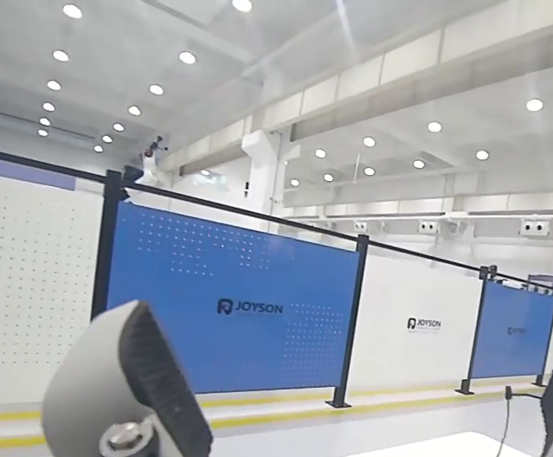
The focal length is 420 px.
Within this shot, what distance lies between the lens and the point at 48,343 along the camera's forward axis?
6.413 ft

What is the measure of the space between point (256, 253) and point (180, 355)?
2.175 feet

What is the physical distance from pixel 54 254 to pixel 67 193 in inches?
10.52

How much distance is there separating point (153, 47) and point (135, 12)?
1.667ft

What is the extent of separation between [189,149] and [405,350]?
574.9 centimetres

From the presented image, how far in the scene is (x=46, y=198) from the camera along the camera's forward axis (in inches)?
76.85

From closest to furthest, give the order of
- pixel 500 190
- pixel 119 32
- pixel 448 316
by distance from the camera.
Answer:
pixel 448 316
pixel 500 190
pixel 119 32

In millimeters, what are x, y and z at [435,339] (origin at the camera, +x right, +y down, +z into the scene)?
(1253, 861, 3064)

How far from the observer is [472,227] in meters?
5.872

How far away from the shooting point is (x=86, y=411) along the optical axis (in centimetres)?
8.5

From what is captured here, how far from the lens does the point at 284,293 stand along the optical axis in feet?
7.863

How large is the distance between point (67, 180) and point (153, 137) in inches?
239.14

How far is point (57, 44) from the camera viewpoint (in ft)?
22.456

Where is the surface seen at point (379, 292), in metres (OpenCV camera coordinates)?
(0.702, 0.424, 2.778)

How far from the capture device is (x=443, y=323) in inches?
121.43

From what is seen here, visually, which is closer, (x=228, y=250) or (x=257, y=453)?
(x=257, y=453)

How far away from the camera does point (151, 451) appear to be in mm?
74

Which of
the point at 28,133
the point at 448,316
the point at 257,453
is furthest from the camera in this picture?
the point at 28,133

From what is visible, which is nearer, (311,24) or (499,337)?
(499,337)

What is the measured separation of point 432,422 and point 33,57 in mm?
7474

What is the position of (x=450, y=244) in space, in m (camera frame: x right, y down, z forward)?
(2.600, 0.194, 5.994)

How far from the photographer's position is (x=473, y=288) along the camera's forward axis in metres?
3.219

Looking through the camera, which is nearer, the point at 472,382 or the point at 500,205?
the point at 472,382
